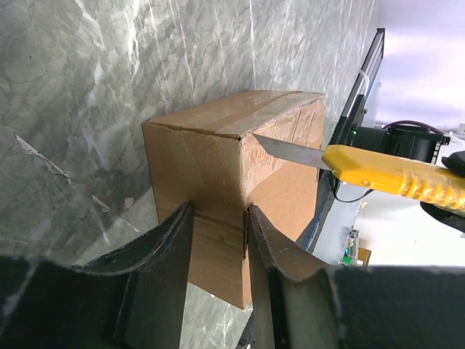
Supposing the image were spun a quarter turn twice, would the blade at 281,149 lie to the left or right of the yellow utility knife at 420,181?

Right

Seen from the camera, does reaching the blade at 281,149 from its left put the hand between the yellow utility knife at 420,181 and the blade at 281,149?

No

